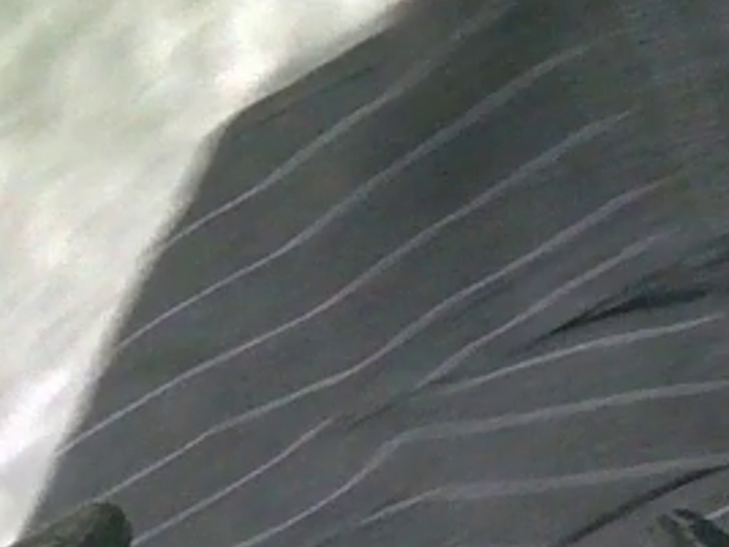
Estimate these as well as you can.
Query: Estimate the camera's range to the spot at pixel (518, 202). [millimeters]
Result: 183 mm
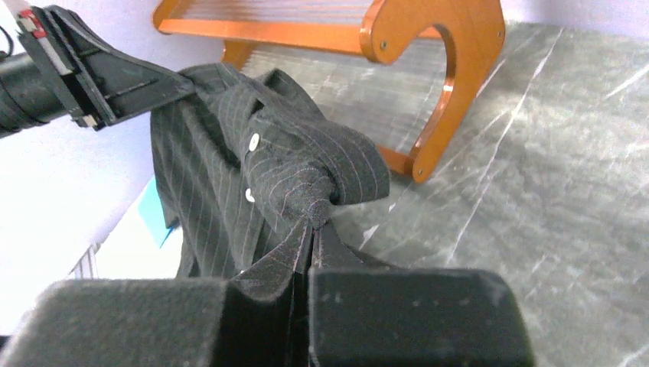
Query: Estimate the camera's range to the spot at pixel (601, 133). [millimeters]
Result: 274 mm
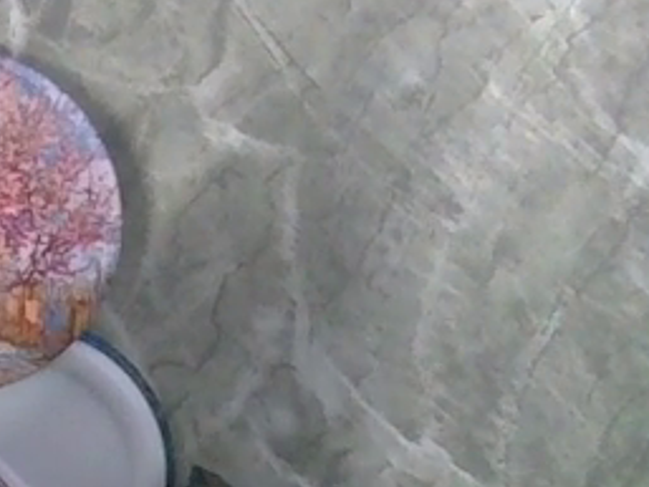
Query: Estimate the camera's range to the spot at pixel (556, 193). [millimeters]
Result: 156 mm
